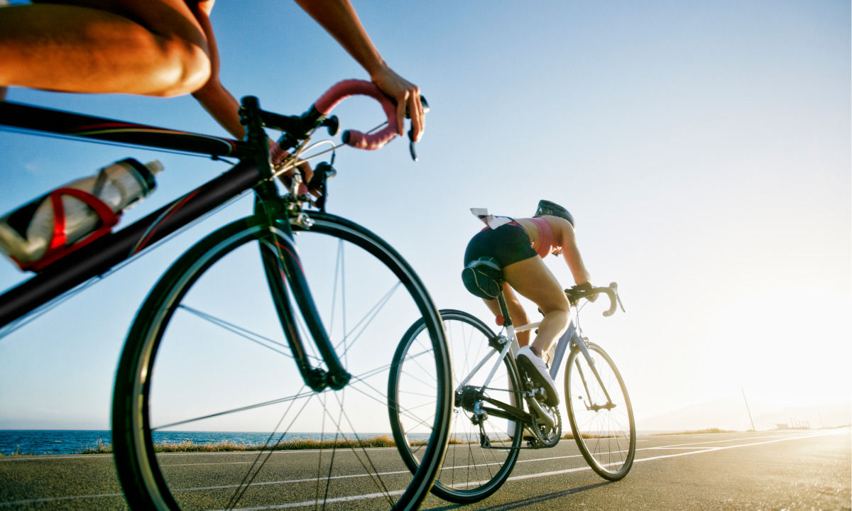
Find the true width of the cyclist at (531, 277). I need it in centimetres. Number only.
47
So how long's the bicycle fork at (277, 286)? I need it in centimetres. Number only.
38
